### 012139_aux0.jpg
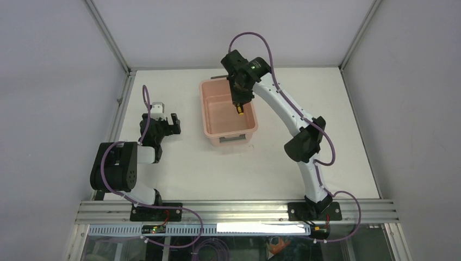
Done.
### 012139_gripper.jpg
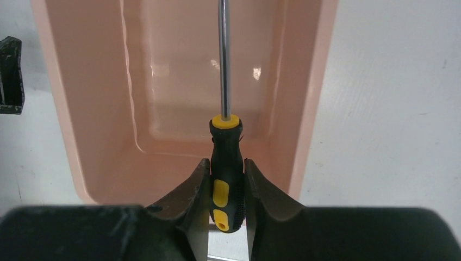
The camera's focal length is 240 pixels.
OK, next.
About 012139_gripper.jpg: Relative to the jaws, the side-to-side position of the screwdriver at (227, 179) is 0.1 centimetres to the left.
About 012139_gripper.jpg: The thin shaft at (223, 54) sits 6.5 centimetres from the gripper's fingertips.
